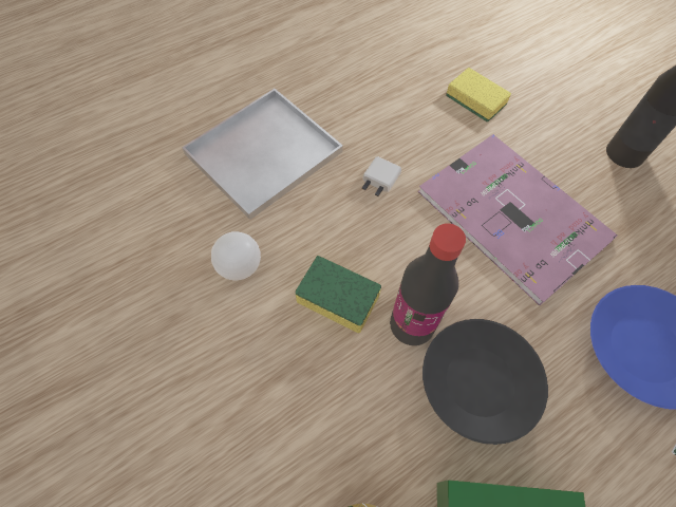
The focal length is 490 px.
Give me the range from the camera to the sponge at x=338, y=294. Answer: 62.6 cm
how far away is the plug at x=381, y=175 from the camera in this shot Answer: 73.3 cm
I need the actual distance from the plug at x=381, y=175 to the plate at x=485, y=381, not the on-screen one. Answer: 32.6 cm
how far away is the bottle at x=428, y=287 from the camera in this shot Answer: 49.2 cm
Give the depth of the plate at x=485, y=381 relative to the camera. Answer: 60.6 cm
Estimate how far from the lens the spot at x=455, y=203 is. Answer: 71.7 cm
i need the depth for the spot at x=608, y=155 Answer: 77.7 cm
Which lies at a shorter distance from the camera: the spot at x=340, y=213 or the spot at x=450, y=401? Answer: The spot at x=450, y=401
